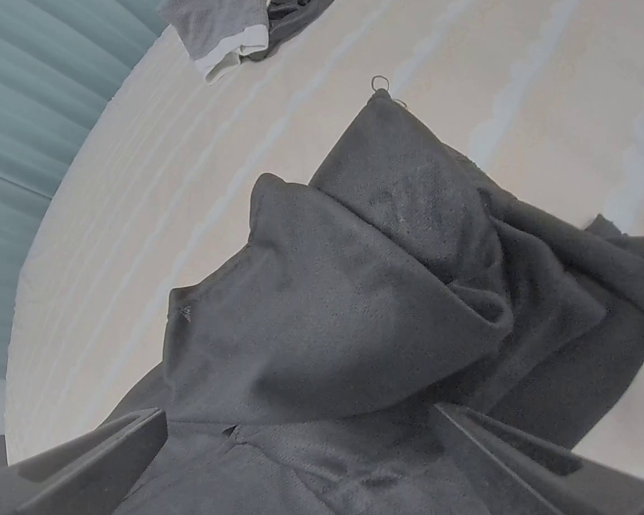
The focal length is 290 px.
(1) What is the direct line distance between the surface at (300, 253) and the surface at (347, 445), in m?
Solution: Around 0.091 m
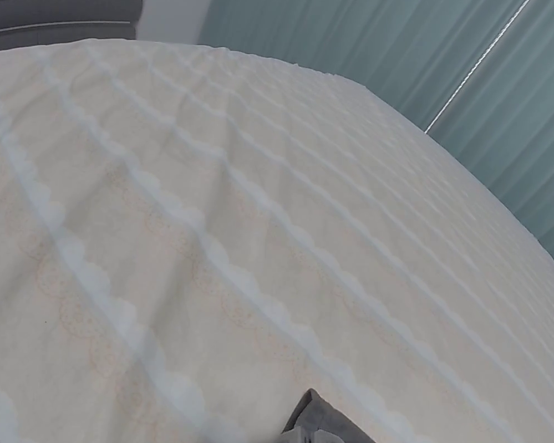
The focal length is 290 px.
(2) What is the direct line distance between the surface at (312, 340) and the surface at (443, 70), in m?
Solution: Around 1.504 m
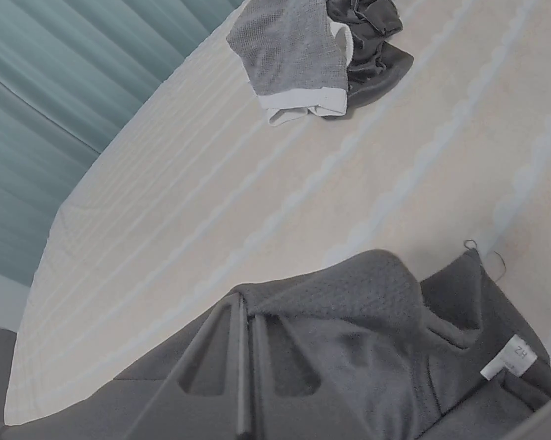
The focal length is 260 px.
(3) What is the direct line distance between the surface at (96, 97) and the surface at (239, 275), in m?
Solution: Around 1.470 m
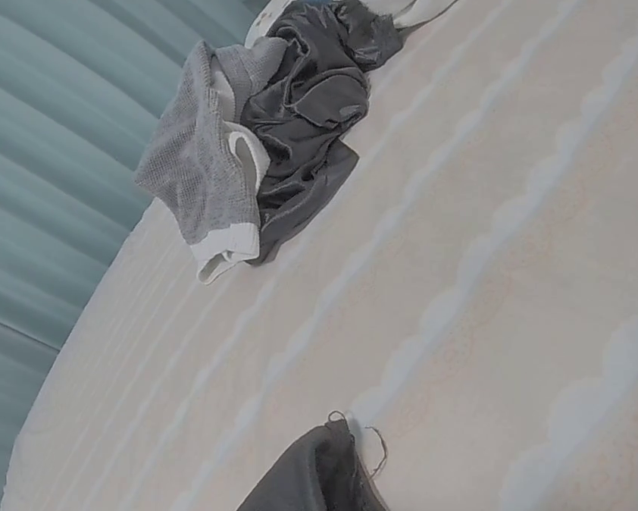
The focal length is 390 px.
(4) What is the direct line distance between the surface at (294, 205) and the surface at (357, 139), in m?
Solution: Around 0.090 m
